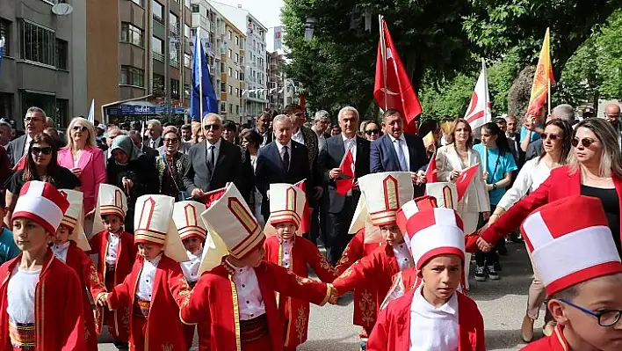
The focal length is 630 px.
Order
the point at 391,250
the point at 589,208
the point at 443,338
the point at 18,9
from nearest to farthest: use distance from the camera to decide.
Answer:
the point at 589,208
the point at 443,338
the point at 391,250
the point at 18,9

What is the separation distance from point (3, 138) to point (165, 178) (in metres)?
3.45

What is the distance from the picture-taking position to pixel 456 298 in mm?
3244

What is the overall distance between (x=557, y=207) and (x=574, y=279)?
258 mm

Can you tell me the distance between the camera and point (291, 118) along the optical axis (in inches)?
325

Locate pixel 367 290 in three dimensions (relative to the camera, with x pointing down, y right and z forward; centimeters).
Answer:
(94, 46, 509)

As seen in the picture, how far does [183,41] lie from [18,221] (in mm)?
55179

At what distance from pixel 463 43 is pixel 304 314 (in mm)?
16169

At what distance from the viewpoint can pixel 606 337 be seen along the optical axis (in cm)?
189

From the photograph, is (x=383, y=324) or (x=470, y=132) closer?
(x=383, y=324)

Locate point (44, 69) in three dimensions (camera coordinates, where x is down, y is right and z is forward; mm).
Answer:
(-4789, -12012, 28234)

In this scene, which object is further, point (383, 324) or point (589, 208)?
point (383, 324)

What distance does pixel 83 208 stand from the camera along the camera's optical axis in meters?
6.39

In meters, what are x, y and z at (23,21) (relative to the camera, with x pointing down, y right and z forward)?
(-6.39, -11.96, 26.05)

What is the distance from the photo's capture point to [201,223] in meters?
5.17

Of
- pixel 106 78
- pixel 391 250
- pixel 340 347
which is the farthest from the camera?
pixel 106 78

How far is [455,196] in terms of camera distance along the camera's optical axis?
16.0 feet

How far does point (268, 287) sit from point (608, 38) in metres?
30.3

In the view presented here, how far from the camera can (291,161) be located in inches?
288

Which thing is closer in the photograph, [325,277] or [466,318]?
[466,318]

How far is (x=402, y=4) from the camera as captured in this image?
19.3 meters

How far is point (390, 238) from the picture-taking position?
443 cm

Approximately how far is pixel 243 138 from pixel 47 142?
3.53 meters
